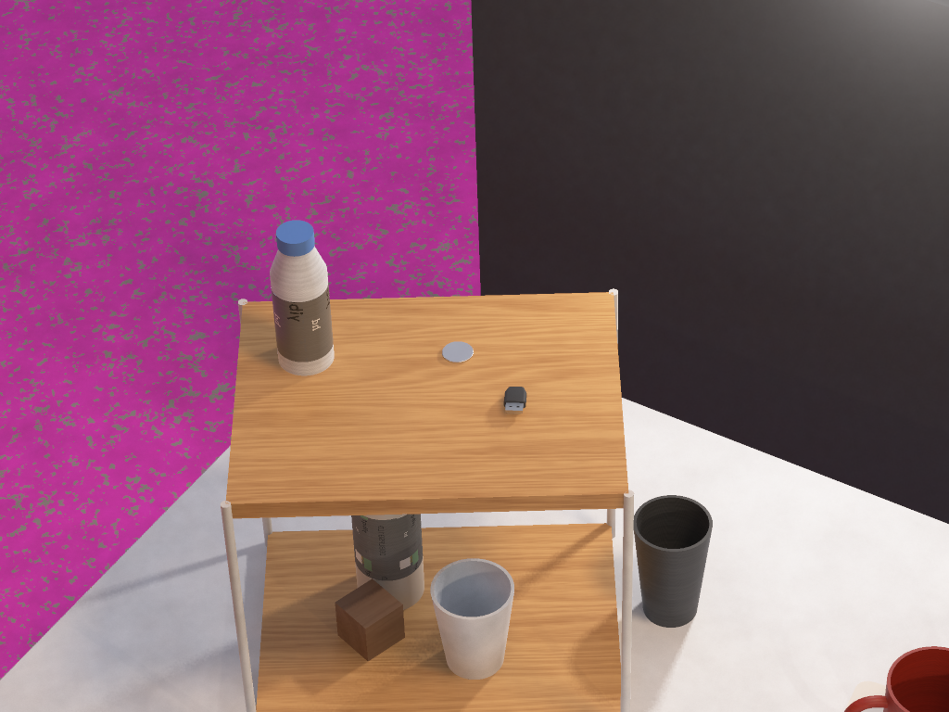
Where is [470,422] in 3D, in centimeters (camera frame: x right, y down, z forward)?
(-0.3, 5.3, 213.5)

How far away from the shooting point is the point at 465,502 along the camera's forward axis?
6.804 ft

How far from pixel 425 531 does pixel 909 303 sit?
547 millimetres

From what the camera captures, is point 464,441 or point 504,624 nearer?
point 464,441

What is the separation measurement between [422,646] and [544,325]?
0.315m

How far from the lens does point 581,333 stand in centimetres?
221.3

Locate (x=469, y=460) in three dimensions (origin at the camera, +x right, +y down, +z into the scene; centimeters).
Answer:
(-0.4, 8.2, 210.2)

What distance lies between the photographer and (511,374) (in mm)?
2177

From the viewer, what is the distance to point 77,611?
94.12 inches

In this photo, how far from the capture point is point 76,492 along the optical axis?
3.462m

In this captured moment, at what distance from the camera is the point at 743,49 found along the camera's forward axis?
253.7 cm

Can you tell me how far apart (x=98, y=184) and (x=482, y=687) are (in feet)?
6.030

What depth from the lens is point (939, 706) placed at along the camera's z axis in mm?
2259

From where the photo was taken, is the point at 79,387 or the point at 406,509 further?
the point at 79,387

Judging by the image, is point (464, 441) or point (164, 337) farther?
point (164, 337)

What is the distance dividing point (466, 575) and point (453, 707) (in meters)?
0.113

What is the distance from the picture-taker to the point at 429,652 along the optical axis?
7.614 feet
